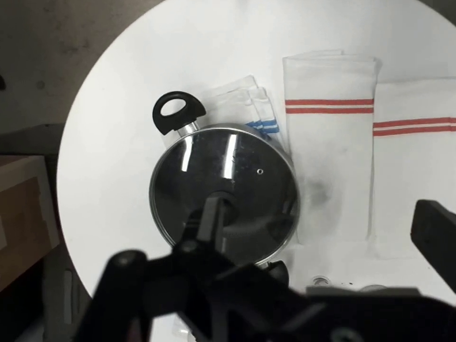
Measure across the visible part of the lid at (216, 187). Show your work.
True span ≈ 24.1 cm
Edges: (154, 169), (297, 211)
Span in pixels = sqrt((297 - 154)^2 + (211 - 169)^2) = 149 px
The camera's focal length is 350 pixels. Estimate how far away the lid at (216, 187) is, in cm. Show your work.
Depth = focal length * true span / span in pixels = 350 * 24.1 / 149 = 56.6 cm
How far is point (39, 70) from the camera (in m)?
1.474
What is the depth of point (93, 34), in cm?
140.0
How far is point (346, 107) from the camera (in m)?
0.604
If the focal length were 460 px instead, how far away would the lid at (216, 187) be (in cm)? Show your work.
Depth = focal length * true span / span in pixels = 460 * 24.1 / 149 = 74.4 cm
